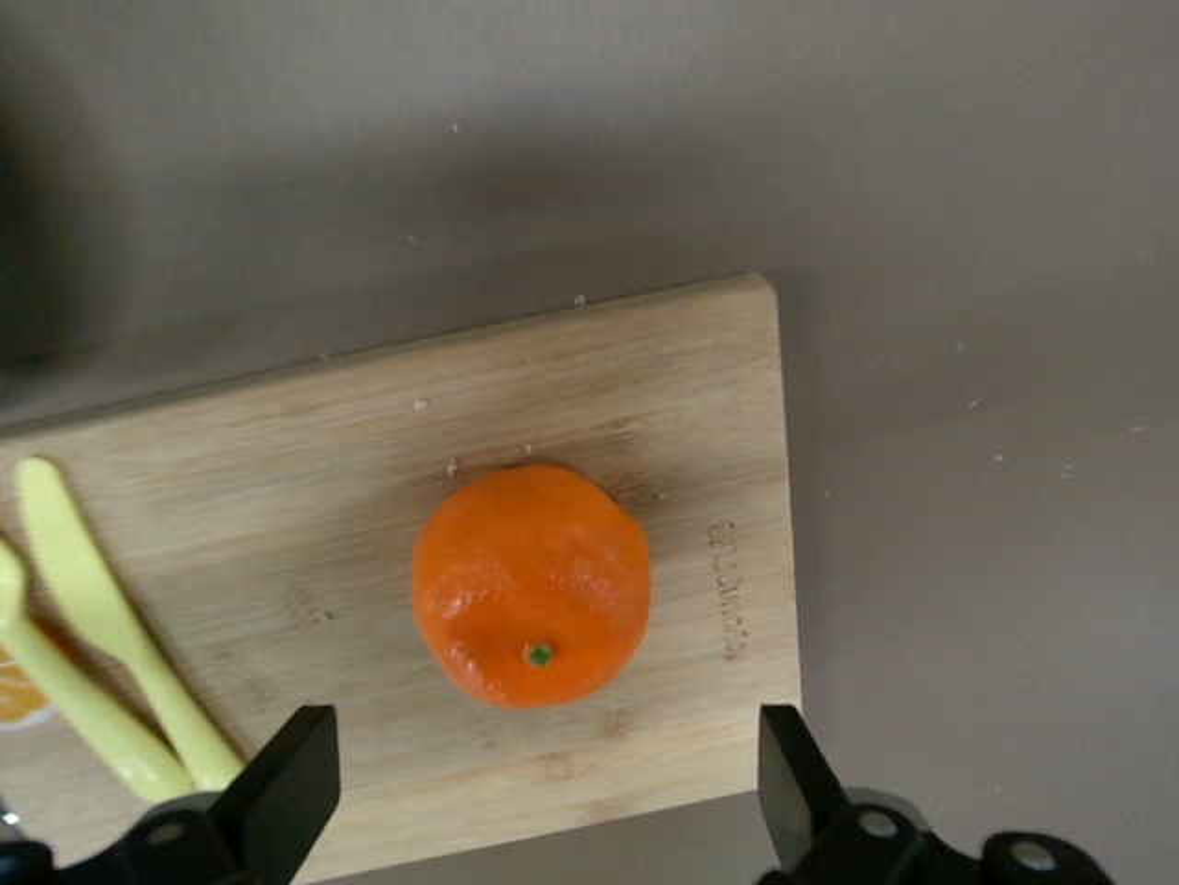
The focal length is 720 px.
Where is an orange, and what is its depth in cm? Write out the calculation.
Location: (529, 563)
Opposite edges: (531, 467), (531, 707)
Apparent size = 707 - 467 = 240 px
Actual size ≈ 7.1 cm
Depth = focal length × actual size / apparent size = 720 × 7.1 / 240 = 21.3 cm
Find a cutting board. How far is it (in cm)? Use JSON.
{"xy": [260, 507], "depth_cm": 23.3}
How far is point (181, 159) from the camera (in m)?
0.196
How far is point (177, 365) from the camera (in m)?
0.222
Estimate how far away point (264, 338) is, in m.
0.222
